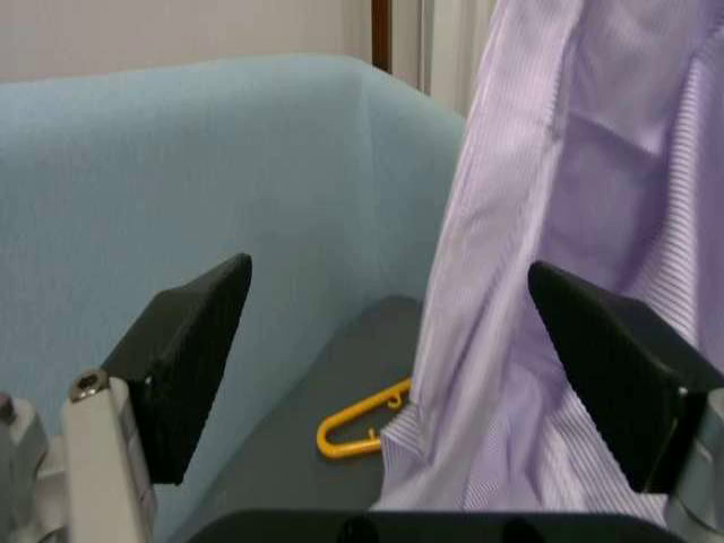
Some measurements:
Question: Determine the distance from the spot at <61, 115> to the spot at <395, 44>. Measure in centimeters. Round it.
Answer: About 90 centimetres.

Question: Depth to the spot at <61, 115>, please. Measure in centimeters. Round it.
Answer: About 34 centimetres.

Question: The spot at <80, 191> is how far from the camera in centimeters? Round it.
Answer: About 33 centimetres.

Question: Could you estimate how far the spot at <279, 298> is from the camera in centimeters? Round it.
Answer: About 54 centimetres.

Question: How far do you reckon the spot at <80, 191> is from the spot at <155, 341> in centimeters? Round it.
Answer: About 32 centimetres.

